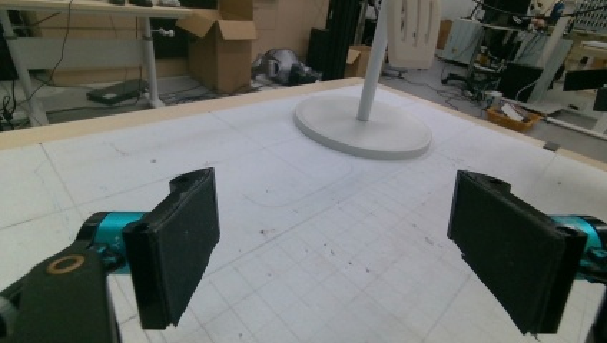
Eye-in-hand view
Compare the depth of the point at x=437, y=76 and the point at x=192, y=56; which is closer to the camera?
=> point at x=192, y=56
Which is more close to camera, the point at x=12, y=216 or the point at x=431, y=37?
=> point at x=12, y=216
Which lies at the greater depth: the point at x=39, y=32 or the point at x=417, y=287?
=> point at x=39, y=32
